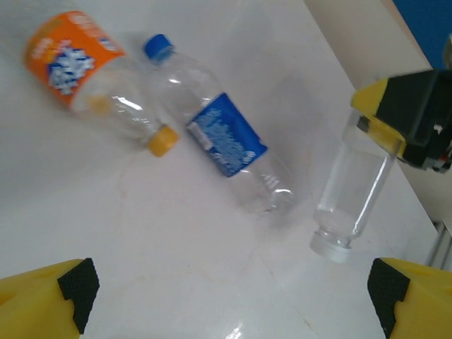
Input: From the camera's view, can you rule out the blue-labelled bottle at pixel <228, 133> being to the left of the orange-labelled bottle at pixel <78, 63>?
Output: yes
Input: Which way would a fan aimed from the blue-labelled bottle at pixel <228, 133> at the orange-labelled bottle at pixel <78, 63> push the air, right or left as seen by the camera?
Output: left
